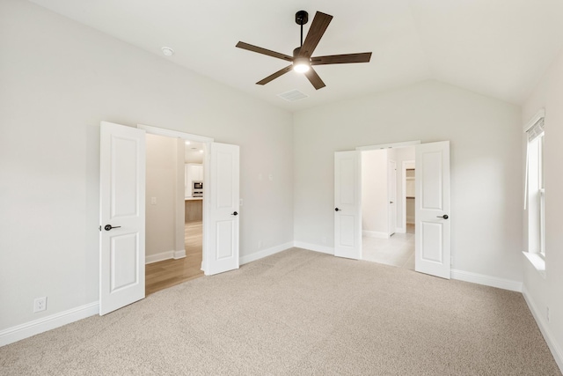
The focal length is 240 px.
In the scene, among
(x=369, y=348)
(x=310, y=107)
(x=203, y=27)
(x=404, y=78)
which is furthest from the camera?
(x=310, y=107)

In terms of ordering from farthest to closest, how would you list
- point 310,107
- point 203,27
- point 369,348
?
point 310,107 → point 203,27 → point 369,348

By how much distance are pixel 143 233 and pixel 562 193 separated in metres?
4.12

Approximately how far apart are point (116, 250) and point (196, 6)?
8.91 ft

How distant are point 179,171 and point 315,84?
317 cm

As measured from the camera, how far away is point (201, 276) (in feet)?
12.4

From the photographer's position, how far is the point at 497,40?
223 cm

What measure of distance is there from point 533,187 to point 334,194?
9.26ft

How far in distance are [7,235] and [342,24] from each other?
12.6 ft

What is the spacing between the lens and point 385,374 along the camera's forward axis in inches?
70.3

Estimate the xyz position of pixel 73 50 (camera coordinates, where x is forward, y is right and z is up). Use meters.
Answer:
(2.57, -2.22, 1.46)

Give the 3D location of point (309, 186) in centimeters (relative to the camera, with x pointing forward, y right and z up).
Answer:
(536, 62, 4)

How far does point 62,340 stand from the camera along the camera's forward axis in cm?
221

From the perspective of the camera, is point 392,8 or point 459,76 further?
point 459,76

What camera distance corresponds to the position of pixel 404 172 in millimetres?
7527

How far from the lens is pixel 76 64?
8.48 feet

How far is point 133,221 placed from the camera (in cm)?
288

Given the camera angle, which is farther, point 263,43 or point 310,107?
point 310,107

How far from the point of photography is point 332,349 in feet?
6.81

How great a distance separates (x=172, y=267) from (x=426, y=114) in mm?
4996

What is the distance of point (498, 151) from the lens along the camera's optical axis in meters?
3.36

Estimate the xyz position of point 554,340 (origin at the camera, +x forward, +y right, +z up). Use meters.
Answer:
(2.00, 2.26, -1.26)

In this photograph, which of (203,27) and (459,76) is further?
(459,76)
